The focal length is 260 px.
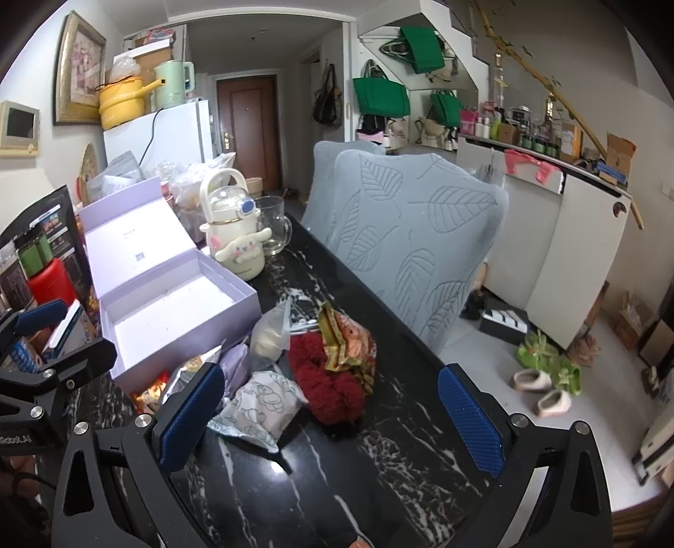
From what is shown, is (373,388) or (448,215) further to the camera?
(448,215)

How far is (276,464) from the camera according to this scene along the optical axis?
199 mm

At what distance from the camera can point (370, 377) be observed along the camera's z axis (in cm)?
26.1

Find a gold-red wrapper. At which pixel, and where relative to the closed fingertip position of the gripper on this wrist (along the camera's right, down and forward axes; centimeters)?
(346, 342), offset (1.3, 1.7, 12.1)

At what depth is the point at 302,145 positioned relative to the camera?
3.055 metres

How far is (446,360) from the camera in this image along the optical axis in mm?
1182

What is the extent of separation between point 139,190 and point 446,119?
236.5 centimetres

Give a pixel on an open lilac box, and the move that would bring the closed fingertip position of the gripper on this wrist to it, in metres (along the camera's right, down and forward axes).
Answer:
(169, 304), offset (-0.289, -0.008, 0.266)

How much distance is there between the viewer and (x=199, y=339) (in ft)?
0.922

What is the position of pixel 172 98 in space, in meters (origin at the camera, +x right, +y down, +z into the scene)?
(-0.685, -0.818, 0.735)

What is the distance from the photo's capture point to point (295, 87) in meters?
2.686

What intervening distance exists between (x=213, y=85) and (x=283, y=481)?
4.240m

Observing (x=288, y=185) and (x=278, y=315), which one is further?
(x=288, y=185)

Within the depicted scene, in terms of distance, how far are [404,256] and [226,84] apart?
403.2 cm

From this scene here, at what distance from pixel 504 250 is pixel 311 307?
55.79 inches

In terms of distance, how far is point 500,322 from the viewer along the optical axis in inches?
47.58

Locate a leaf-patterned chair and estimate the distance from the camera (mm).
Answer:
(421, 245), 439 mm

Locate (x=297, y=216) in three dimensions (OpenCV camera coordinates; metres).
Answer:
(-0.395, -0.815, 2.876)

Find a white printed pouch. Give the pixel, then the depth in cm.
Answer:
(261,407), 20.5 cm

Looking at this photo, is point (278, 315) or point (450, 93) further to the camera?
point (450, 93)

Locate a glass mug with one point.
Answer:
(272, 228)

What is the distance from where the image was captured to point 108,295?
0.329m
